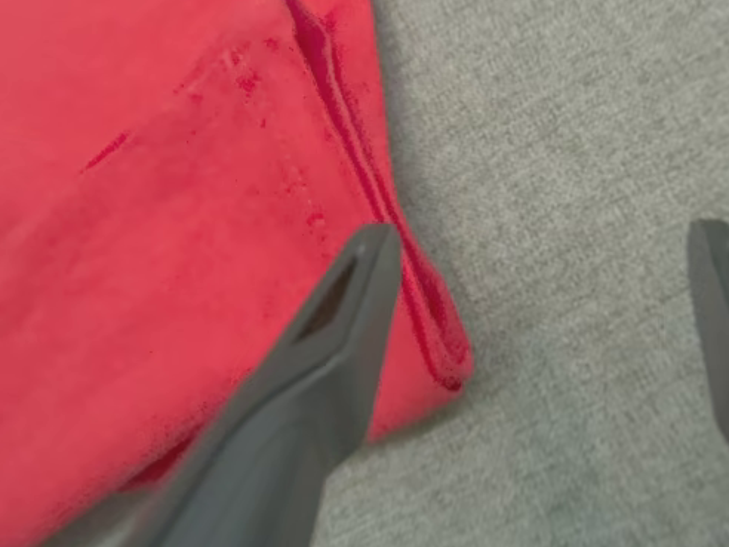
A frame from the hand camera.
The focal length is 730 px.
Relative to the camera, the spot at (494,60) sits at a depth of 136 mm.
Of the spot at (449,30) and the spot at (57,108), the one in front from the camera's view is the spot at (449,30).
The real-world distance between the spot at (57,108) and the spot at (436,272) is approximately 128 mm.
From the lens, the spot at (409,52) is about 148 mm away.
